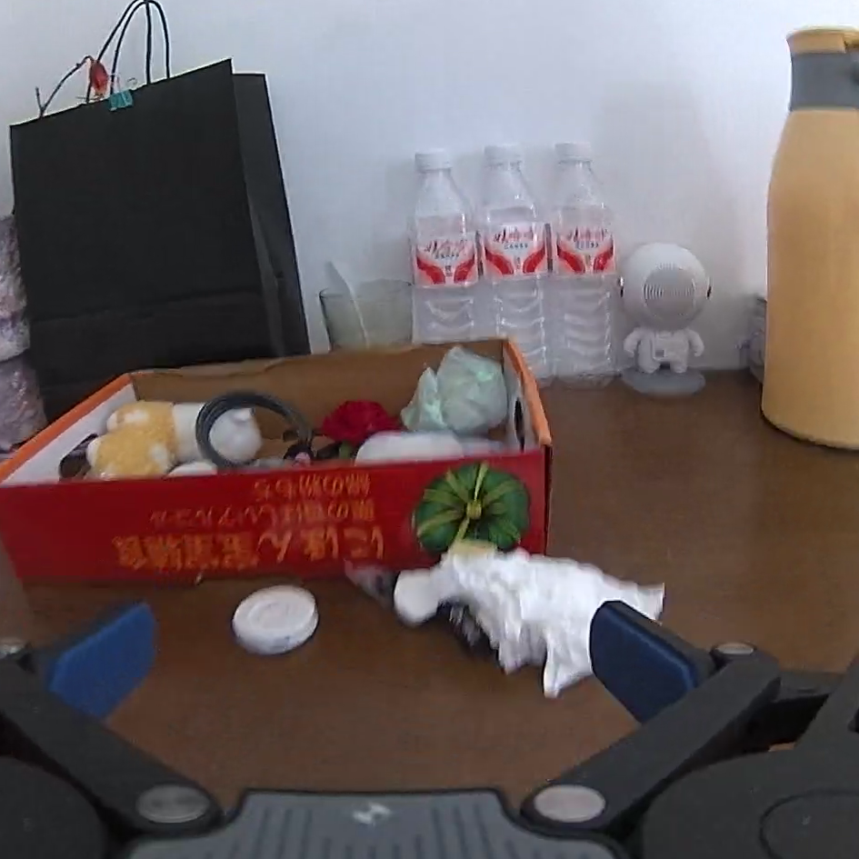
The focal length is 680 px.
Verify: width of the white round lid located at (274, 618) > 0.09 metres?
no
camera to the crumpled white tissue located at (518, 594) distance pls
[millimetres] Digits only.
275
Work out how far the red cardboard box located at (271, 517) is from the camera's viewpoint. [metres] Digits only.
0.343
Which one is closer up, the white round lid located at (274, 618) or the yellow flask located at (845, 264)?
white round lid
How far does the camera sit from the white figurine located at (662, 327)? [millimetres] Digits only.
568
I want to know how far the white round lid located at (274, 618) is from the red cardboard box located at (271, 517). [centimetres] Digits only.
5.3
